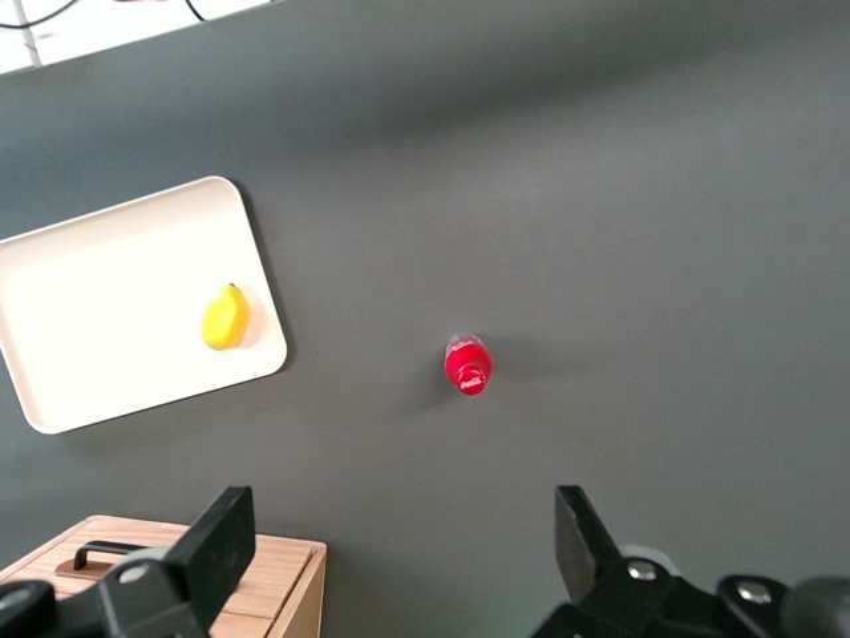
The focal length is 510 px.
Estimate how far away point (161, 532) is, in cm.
68.2
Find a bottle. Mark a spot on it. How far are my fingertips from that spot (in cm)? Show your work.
Where the fingertips would meet: at (398, 495), depth ~ 15.5 cm
Bottle: at (468, 366), depth ~ 51.7 cm
Ahead = object depth - fingertip depth = 51.7 - 15.5 = 36.2 cm
Right of the fingertips ~ 4.7 cm
Down from the fingertips ~ -0.7 cm
Straight-line distance = sqrt(ahead**2 + right**2 + down**2) = sqrt(36.2**2 + 4.7**2 + (-0.7)**2) = 36.5 cm
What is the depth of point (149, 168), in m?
0.67
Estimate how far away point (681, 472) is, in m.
0.68
